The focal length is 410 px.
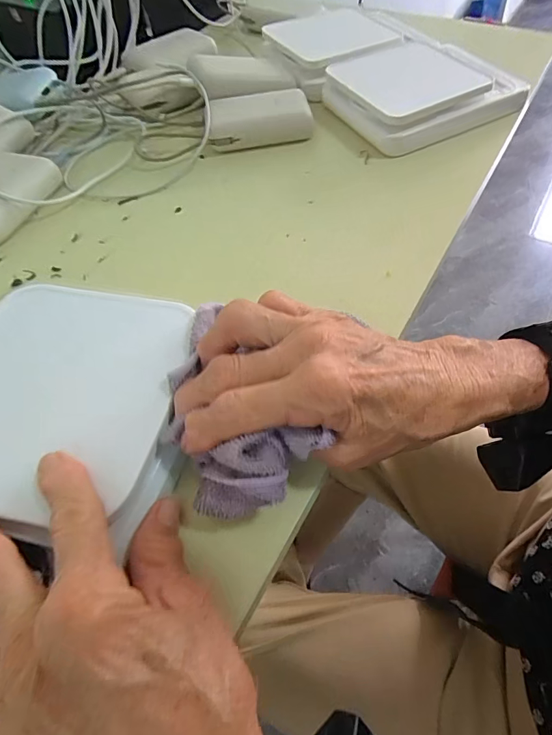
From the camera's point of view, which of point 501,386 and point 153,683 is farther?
point 501,386

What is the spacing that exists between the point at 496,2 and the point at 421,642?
2.602m

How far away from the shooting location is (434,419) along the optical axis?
0.624 feet

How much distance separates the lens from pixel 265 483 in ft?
0.614

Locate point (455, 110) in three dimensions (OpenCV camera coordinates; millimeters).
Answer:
(173, -242, 368)

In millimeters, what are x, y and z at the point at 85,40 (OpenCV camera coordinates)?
(-202, -361, 498)

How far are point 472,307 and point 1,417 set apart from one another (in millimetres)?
1172

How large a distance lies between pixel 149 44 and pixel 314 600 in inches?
26.96

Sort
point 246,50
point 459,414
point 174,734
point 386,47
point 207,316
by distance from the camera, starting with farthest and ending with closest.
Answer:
point 246,50 > point 386,47 > point 207,316 > point 459,414 > point 174,734

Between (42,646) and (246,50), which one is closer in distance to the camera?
(42,646)

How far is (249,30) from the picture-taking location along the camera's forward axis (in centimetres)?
58.0

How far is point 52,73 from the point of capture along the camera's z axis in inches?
18.44

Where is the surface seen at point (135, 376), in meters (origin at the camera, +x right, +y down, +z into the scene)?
(-0.075, 0.006, 0.242)

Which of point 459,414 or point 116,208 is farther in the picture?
point 116,208

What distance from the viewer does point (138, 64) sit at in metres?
0.521

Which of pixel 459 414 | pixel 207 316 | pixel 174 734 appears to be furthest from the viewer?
pixel 207 316

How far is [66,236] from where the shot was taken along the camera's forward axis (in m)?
0.377

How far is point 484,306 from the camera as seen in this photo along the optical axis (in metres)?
1.125

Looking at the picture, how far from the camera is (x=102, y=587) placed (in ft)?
0.514

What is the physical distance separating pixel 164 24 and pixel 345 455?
61.0cm

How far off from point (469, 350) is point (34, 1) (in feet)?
2.048

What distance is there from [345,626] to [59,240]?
446 mm

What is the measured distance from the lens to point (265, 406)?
7.10 inches
